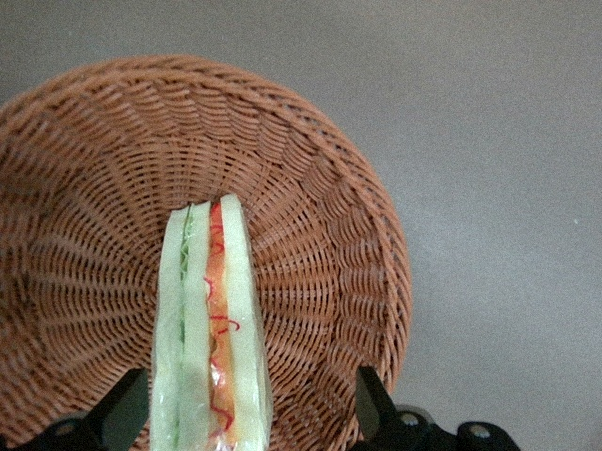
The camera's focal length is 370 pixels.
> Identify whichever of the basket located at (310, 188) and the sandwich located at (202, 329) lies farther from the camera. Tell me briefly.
The basket, by depth.
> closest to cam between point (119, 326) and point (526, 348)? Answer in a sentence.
The nearer one is point (119, 326).
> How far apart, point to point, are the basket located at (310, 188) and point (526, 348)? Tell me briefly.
Best guess: 22.1 cm.
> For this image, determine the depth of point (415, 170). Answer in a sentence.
It's 27.5 cm away.
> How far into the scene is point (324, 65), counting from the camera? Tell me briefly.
Roughly 26.3 cm.
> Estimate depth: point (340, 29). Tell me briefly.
Around 26.2 cm.
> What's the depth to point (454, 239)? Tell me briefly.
About 28.3 cm from the camera.
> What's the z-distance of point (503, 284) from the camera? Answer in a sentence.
That's 28.9 cm.
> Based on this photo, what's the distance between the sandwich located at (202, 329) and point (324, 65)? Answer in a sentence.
The distance is about 19.9 cm.
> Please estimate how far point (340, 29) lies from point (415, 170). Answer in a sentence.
My estimate is 11.6 cm.
